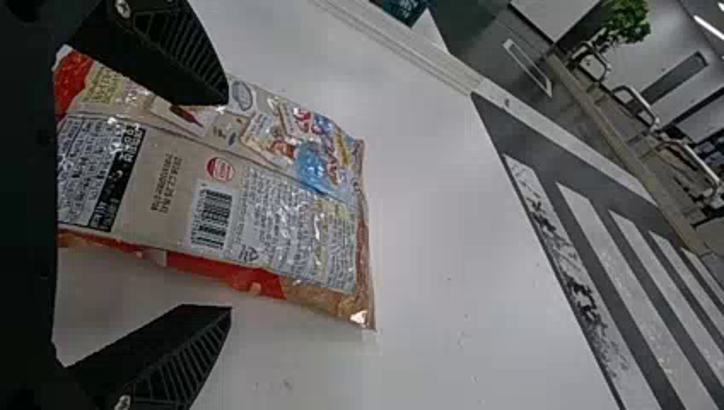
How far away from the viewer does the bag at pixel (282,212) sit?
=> It's 21.9 cm away.
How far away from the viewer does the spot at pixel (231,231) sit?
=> It's 19.6 cm away.
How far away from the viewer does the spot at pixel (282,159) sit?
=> It's 24.0 cm away.
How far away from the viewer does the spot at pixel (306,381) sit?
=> It's 22.1 cm away.
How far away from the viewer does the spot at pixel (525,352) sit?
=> It's 35.4 cm away.
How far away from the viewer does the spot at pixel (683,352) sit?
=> It's 266.8 cm away.
